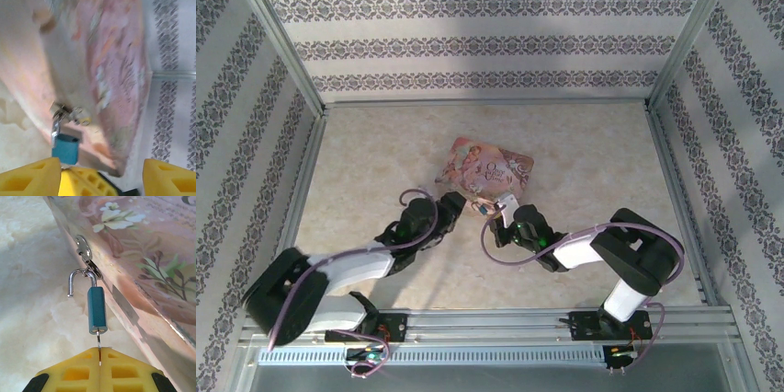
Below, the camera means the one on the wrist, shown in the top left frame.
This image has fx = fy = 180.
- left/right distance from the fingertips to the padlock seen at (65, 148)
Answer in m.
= 0.032 to the left
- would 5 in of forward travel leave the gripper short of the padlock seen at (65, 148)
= no
